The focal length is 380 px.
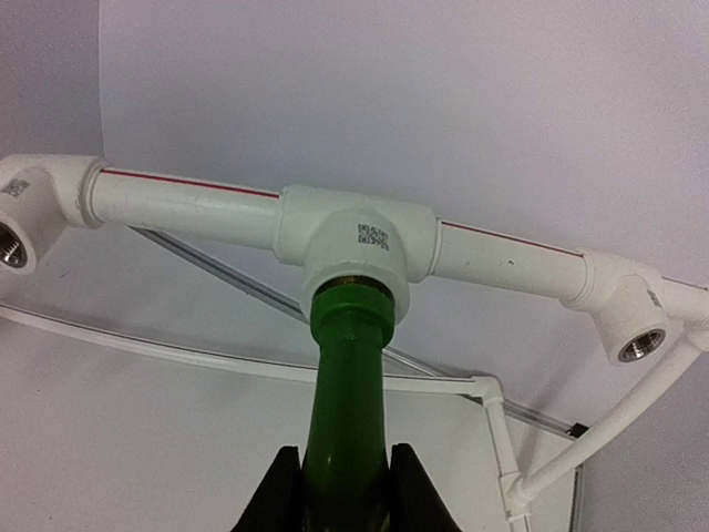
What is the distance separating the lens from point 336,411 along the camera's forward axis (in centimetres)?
9.0

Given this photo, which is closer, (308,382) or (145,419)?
(145,419)

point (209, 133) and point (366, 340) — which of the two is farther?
point (209, 133)

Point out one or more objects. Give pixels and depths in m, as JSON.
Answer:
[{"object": "green faucet", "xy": [350, 388], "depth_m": 0.095}]

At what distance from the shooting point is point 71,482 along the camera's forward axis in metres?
0.333

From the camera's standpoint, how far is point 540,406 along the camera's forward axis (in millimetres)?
566

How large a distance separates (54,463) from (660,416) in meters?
0.807

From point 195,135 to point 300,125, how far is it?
0.220 m

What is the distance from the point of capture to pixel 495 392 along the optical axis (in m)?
0.536

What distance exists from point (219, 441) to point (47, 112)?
0.695 meters

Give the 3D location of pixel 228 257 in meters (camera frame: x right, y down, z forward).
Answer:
(-0.222, -0.017, 0.697)

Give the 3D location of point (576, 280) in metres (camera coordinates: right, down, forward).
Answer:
(0.115, 0.007, 0.168)

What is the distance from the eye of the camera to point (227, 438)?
44.1 cm

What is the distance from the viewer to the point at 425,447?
0.477 metres

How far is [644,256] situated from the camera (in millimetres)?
377

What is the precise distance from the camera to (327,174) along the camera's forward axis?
1.731 ft

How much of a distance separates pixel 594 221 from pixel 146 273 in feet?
2.362

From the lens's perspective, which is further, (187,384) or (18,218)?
(187,384)
